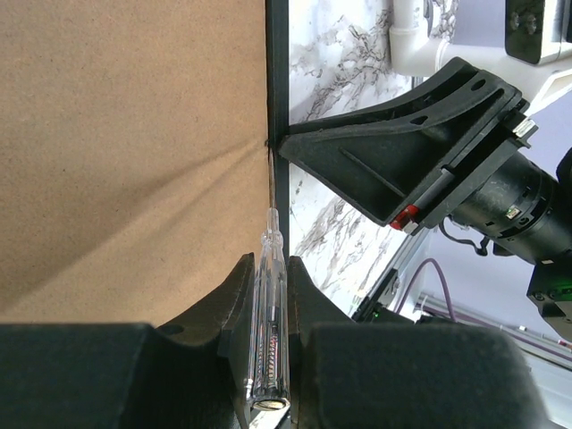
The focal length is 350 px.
The estimated depth of pixel (352,86) from the camera is 30.4 centimeters.
The camera is separated from pixel (474,25) by 48.9 centimeters.
Weighing pixel (457,214) against pixel (321,201) for camera distance, the nearer is pixel (457,214).
